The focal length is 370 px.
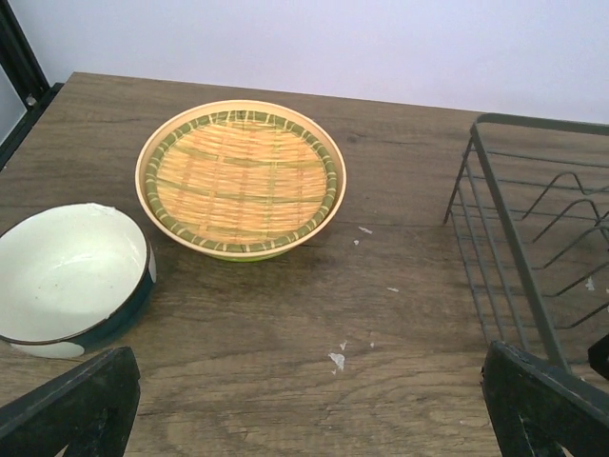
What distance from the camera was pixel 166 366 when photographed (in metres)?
0.285

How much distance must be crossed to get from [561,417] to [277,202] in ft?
1.001

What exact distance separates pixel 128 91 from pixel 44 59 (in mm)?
125

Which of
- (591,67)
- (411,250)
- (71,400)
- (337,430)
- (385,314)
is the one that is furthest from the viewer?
(591,67)

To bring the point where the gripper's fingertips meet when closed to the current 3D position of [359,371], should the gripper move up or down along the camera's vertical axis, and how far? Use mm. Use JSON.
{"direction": "down", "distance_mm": 77}

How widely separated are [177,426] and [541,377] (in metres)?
0.259

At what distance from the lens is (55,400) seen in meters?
0.066

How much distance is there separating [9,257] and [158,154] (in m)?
0.147

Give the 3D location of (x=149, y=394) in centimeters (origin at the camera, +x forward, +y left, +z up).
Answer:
(27.1, 11.6, -11.9)

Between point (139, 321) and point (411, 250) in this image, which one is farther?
point (411, 250)

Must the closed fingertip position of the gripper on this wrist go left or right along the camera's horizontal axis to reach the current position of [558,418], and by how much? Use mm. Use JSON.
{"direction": "right", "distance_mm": 45}

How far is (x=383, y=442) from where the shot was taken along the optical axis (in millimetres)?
269

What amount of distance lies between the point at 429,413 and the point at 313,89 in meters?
0.421

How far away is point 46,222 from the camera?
0.284 metres

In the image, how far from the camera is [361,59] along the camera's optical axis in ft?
1.587

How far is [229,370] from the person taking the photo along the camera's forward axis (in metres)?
0.288

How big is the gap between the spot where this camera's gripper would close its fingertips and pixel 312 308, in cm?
23.4

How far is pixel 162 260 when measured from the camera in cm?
34.0

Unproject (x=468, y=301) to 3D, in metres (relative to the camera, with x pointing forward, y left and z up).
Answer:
(0.348, -0.150, -0.065)

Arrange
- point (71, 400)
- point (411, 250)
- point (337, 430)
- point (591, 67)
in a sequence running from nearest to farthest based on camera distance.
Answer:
point (71, 400) < point (337, 430) < point (411, 250) < point (591, 67)

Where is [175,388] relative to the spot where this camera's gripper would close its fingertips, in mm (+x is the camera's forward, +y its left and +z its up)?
(180, 99, -82)

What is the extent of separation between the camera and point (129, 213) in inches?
14.46

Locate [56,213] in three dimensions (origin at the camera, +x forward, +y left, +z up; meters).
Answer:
(0.286, 0.195, 0.014)

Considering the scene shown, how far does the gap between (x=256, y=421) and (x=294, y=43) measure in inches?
16.72

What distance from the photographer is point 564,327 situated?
13.38 inches

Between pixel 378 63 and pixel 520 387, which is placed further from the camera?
pixel 378 63

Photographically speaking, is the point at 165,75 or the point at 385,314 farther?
the point at 165,75
